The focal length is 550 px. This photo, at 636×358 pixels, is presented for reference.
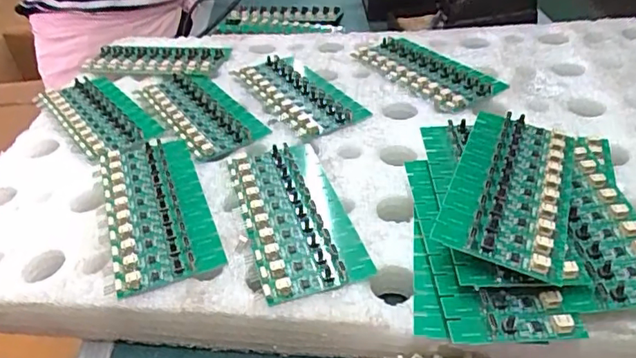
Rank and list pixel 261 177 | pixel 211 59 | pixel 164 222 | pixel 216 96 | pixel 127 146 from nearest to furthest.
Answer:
pixel 164 222 < pixel 261 177 < pixel 127 146 < pixel 216 96 < pixel 211 59

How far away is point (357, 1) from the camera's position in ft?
2.364

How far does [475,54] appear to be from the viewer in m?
0.503

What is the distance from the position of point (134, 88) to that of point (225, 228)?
0.222 meters

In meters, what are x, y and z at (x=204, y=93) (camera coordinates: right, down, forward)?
(-0.098, -0.074, 0.475)

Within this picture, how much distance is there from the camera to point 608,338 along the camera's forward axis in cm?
26.0

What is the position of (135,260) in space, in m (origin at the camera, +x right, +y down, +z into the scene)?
(-0.106, 0.047, 0.315)

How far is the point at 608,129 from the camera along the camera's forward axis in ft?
1.287

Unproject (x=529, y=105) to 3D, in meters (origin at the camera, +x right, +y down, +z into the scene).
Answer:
(0.166, -0.058, 0.430)

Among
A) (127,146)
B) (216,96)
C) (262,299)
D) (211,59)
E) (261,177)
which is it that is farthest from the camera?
(211,59)

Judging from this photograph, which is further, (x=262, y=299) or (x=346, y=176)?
(x=346, y=176)

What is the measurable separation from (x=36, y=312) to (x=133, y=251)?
0.203ft

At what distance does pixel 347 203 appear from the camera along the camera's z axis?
352 mm

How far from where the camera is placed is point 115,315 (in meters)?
0.301

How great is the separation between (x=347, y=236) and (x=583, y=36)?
33.8 centimetres

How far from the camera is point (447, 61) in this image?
1.611ft

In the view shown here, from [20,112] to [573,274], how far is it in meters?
1.626

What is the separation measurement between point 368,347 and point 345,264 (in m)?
0.045

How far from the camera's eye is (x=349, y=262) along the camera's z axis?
12.18 inches

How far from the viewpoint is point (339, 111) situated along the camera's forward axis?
0.430 meters

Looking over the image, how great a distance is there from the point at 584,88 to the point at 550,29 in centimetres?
11.6

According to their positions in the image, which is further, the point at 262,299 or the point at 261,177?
the point at 261,177

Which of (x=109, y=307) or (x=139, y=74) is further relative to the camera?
(x=139, y=74)
